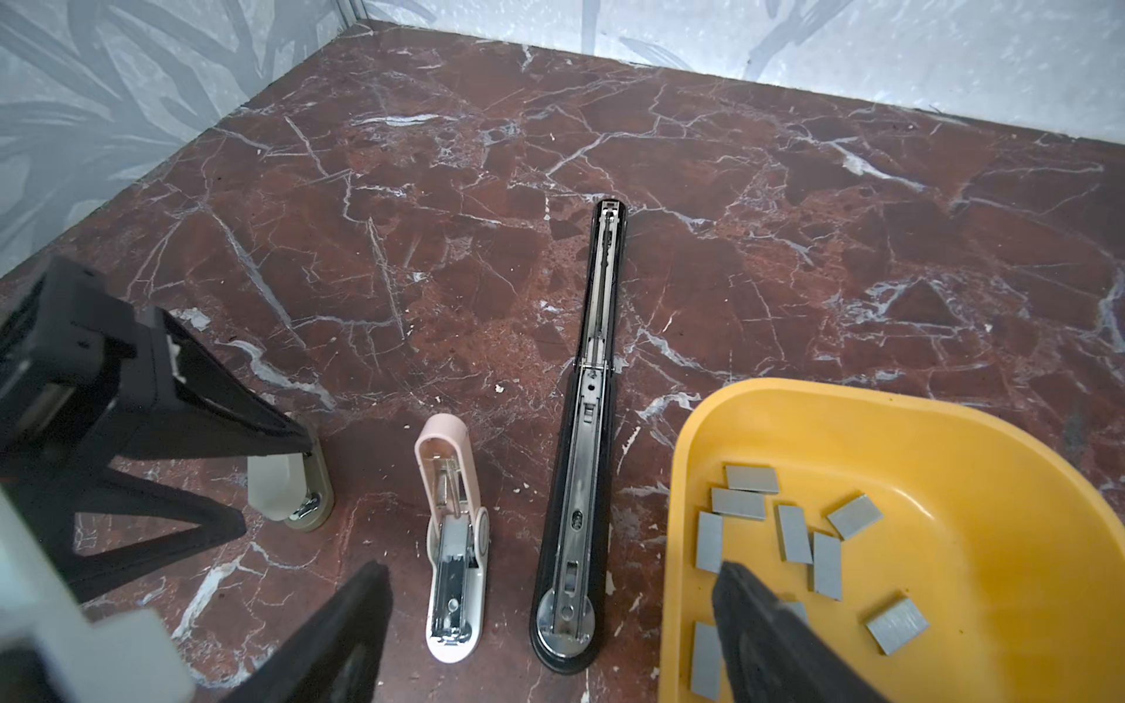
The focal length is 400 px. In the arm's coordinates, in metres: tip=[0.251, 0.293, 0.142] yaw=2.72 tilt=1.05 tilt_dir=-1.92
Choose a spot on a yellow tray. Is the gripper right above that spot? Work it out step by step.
Yellow tray: at (912, 426)
Going straight down, the gripper lands at: (568, 603)
Error right in the picture ≈ 0.163 m
Error up in the picture ≈ 0.064 m
Picture right, in the arm's axes = (cos(yaw), sin(yaw)) = (cos(2.72), sin(2.72)) = (-0.912, 0.409)
Picture up, in the arm's axes = (-sin(yaw), cos(yaw)) = (-0.409, -0.912)
Move = error right · picture right + error up · picture up = 0.163 · (-0.912, 0.409) + 0.064 · (-0.409, -0.912) = (-0.175, 0.008) m
Target = tip + move = (0.251, 0.293) + (-0.175, 0.008) = (0.076, 0.301) m
Length of the move = √((-0.175)² + 0.008²) = 0.175 m
Lined up (within 0.02 m)? 0.175 ≥ 0.02, so no
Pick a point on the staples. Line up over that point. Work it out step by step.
Staples: at (795, 536)
Going straight down, the gripper lands at: (568, 603)
Error right in the picture ≈ 0.117 m
Error up in the picture ≈ 0.028 m
Picture right, in the arm's axes = (cos(yaw), sin(yaw)) = (cos(2.72), sin(2.72)) = (-0.912, 0.409)
Picture up, in the arm's axes = (-sin(yaw), cos(yaw)) = (-0.409, -0.912)
Move = error right · picture right + error up · picture up = 0.117 · (-0.912, 0.409) + 0.028 · (-0.409, -0.912) = (-0.118, 0.022) m
Target = tip + move = (0.251, 0.293) + (-0.118, 0.022) = (0.133, 0.315) m
Length of the move = √((-0.118)² + 0.022²) = 0.120 m
Already lined up (within 0.02 m)? 0.120 ≥ 0.02, so no
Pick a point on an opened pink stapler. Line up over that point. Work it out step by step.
Opened pink stapler: at (453, 548)
Going straight down, the gripper lands at: (568, 603)
Error right in the picture ≈ -0.060 m
Error up in the picture ≈ 0.024 m
Picture right, in the arm's axes = (cos(yaw), sin(yaw)) = (cos(2.72), sin(2.72)) = (-0.912, 0.409)
Picture up, in the arm's axes = (-sin(yaw), cos(yaw)) = (-0.409, -0.912)
Move = error right · picture right + error up · picture up = -0.060 · (-0.912, 0.409) + 0.024 · (-0.409, -0.912) = (0.045, -0.046) m
Target = tip + move = (0.251, 0.293) + (0.045, -0.046) = (0.296, 0.247) m
Length of the move = √(0.045² + (-0.046)²) = 0.064 m
Already lined up (within 0.02 m)? 0.064 ≥ 0.02, so no
